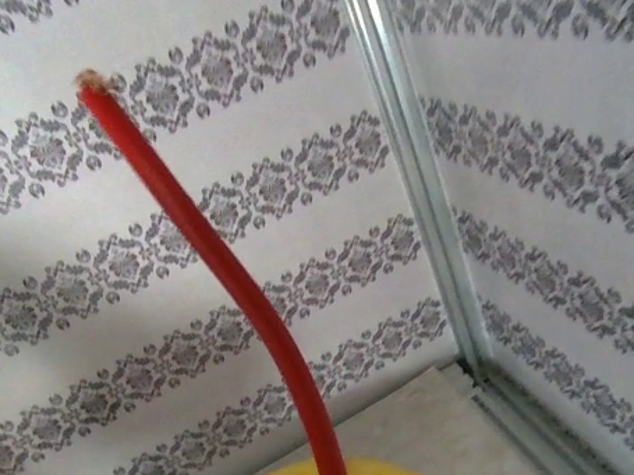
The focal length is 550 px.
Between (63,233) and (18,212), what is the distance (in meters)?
0.044

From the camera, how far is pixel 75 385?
2.026ft

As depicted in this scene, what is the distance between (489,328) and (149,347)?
1.403 ft

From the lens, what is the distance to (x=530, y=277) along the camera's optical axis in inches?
21.43

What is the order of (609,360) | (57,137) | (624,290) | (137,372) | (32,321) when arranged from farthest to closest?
(137,372) → (32,321) → (57,137) → (609,360) → (624,290)

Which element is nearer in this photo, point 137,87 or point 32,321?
point 137,87

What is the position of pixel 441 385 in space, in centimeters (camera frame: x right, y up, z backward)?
(16.8, -20.1, -72.6)

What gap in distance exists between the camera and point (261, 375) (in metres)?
0.689

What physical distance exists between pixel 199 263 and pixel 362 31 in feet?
0.987

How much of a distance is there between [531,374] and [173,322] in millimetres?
434

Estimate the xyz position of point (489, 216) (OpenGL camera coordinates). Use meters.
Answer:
(0.178, 0.021, -0.564)

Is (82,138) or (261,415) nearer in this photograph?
(82,138)

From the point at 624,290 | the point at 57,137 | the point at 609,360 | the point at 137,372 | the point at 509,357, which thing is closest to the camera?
the point at 624,290

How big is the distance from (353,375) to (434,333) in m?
0.127

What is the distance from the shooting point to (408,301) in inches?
28.32

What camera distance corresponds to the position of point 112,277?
1.940 ft

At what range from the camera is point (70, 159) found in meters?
0.541

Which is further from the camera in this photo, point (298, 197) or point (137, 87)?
point (298, 197)

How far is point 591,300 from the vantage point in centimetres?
45.8

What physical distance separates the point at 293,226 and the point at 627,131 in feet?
1.230

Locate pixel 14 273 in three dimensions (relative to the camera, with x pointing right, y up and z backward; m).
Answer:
(-0.306, -0.037, -0.559)

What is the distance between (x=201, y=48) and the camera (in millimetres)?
544

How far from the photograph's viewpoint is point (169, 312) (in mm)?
623
